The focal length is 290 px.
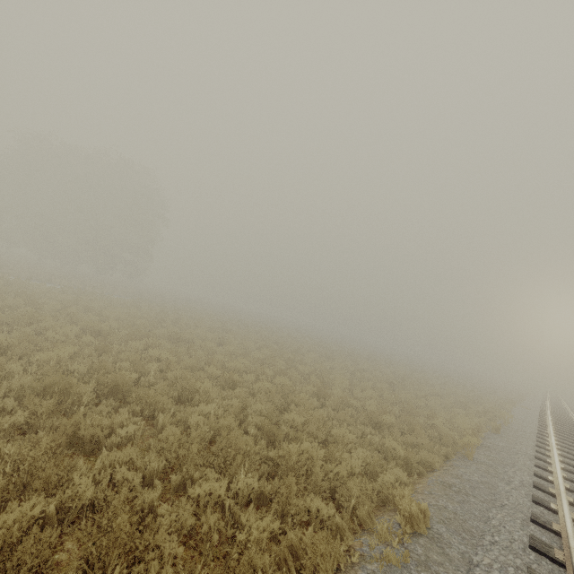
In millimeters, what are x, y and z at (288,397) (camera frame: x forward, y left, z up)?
(9945, -47, -3838)

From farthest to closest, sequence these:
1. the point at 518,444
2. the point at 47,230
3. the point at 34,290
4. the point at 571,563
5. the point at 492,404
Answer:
the point at 47,230, the point at 492,404, the point at 34,290, the point at 518,444, the point at 571,563

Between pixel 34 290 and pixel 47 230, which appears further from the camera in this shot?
pixel 47 230

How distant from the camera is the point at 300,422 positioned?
7383mm

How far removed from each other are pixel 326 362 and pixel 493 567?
1522 cm

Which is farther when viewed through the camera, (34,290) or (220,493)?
(34,290)

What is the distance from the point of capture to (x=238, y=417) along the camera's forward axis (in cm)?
711

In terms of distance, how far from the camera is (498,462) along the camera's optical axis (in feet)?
26.9

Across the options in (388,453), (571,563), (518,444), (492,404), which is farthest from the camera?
(492,404)

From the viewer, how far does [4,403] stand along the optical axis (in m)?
5.04

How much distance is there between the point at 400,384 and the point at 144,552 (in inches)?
667

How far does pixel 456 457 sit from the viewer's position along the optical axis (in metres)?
8.07

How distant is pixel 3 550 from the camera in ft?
9.12

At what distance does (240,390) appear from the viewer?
8570 millimetres

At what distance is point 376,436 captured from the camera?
8.82 metres

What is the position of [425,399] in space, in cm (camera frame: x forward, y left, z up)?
(1545, -746, -606)

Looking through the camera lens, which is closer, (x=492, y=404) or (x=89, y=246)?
(x=492, y=404)

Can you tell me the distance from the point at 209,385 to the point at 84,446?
338 centimetres
